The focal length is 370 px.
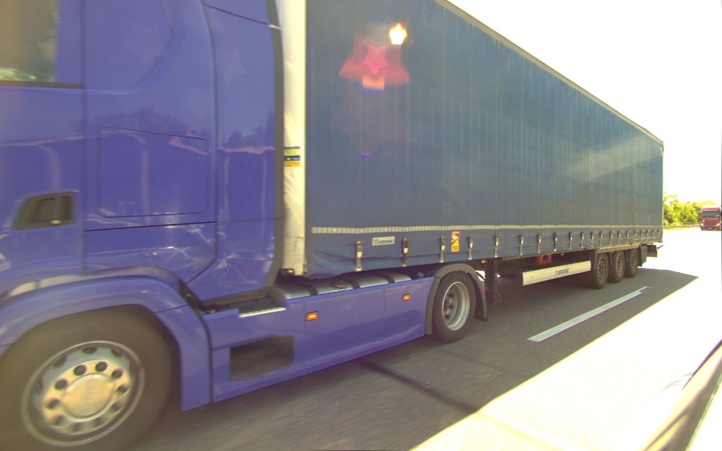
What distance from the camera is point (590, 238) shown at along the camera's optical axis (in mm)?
7498

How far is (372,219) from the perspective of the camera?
11.9 feet

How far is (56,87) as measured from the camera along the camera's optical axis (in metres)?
2.09

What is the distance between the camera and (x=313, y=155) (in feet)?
10.6

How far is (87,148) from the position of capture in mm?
2220

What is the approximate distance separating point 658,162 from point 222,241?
1317cm

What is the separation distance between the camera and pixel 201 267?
2.68 meters

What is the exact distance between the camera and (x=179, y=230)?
8.38 ft

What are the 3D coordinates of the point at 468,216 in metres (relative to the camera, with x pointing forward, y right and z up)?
(4.68, 1.41, 0.06)

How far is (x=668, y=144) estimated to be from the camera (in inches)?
470

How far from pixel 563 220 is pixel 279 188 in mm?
5620

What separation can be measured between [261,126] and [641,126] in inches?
434

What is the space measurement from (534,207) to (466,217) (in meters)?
1.91

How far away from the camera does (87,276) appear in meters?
2.24

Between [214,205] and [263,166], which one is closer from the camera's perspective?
[214,205]

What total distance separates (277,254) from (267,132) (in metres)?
0.95

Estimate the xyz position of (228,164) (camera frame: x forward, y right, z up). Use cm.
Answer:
(276, -95, 40)

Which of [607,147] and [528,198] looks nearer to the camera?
[528,198]

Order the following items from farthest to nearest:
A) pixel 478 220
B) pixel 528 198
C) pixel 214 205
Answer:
1. pixel 528 198
2. pixel 478 220
3. pixel 214 205

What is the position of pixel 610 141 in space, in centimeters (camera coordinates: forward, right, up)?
(831, 567, 170)

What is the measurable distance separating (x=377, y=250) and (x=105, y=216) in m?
2.26

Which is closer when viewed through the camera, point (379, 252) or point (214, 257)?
point (214, 257)

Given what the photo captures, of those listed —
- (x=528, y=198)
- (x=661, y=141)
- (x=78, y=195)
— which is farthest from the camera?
(x=661, y=141)
